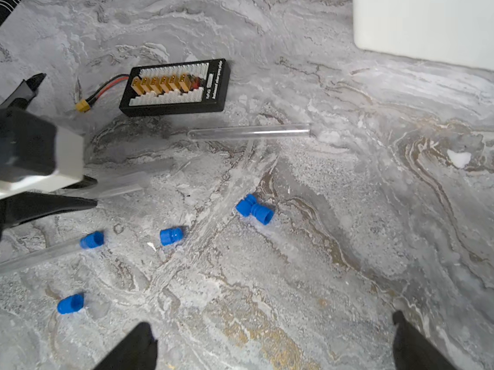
After mirroring the image left-to-right, would the capped tube seen at x=31, y=259 sit to the left or right of the single stopper seen at x=172, y=235?
Right
Which way would you flick the single stopper seen at x=172, y=235, right or left from the camera's view, to widen its gap to the capped tube seen at x=31, y=259?
Right
